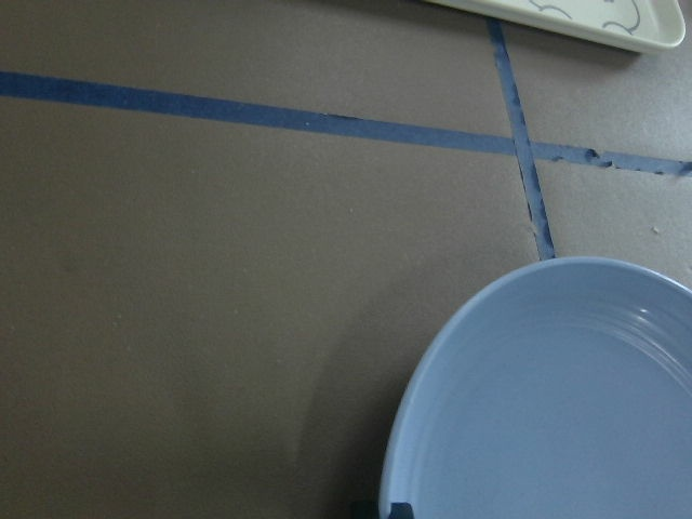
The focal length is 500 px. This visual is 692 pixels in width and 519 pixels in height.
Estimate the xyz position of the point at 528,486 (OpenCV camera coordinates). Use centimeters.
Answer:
(7.2, 8.9, 19.9)

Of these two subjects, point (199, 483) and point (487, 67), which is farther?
point (487, 67)

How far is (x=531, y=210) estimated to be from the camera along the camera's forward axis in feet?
0.806

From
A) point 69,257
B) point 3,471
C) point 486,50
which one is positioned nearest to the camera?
point 3,471

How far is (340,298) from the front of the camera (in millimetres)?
196

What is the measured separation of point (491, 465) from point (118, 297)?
0.495 ft

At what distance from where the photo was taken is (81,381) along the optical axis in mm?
156

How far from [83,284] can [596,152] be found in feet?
0.846

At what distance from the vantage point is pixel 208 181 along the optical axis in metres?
0.191

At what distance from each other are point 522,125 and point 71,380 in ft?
0.763

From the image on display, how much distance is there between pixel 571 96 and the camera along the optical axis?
11.12 inches

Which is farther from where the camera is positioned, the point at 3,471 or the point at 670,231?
the point at 670,231

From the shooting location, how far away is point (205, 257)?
18.2 cm

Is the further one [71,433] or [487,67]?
[487,67]

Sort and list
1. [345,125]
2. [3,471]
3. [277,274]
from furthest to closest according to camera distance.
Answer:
[345,125] > [277,274] > [3,471]

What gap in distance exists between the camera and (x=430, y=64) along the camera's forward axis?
0.251 metres

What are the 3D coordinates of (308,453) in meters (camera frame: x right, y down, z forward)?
(-0.013, 0.066, 0.174)

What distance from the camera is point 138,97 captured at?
192mm

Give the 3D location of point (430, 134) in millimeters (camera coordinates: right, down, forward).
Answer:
(40, -60, 237)

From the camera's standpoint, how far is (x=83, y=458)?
0.492 ft

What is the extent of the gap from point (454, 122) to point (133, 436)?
19.3 cm

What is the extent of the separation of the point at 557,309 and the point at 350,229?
93mm

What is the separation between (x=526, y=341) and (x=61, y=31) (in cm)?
21.9
